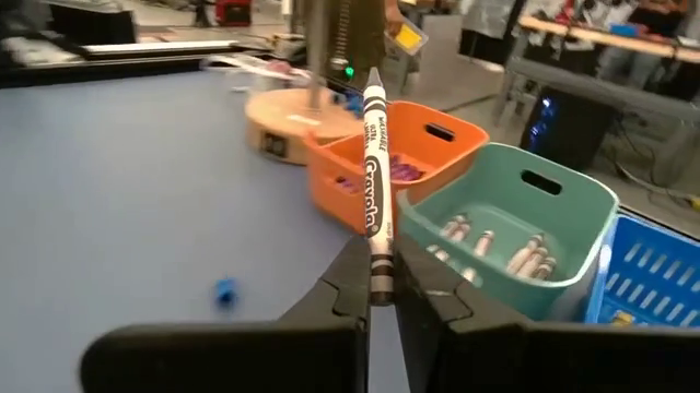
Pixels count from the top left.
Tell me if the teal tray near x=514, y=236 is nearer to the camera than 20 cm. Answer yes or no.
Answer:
no
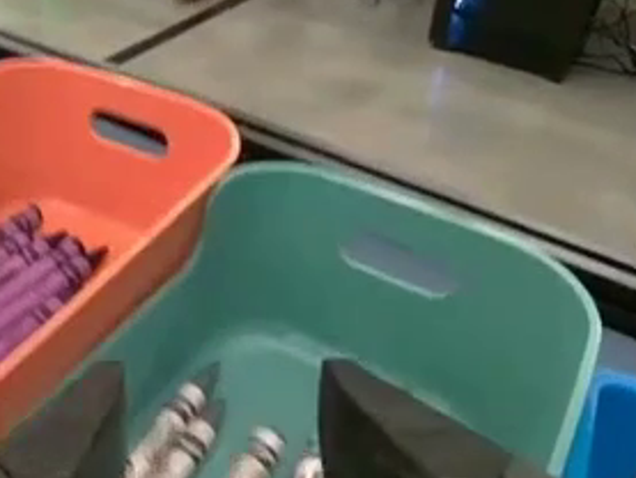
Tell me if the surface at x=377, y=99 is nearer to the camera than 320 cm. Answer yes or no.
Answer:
yes
